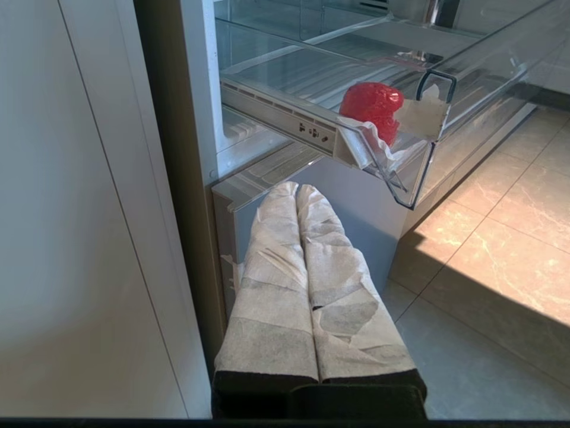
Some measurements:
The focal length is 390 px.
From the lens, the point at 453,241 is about 5 feet away.
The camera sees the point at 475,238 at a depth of 5 feet.
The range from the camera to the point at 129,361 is 2 feet.
